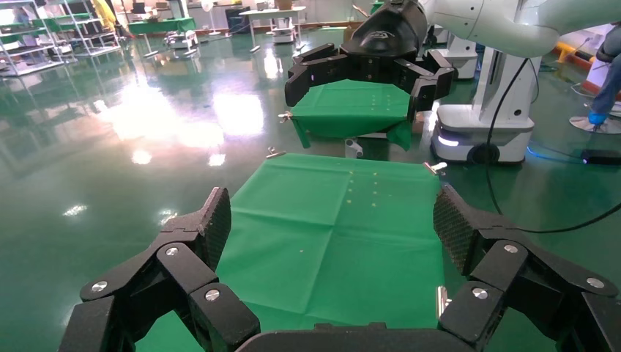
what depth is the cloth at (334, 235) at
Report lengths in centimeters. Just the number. 80.6
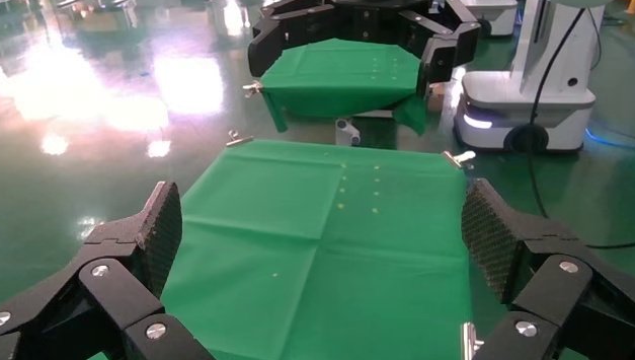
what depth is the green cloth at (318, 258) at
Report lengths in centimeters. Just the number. 79.8
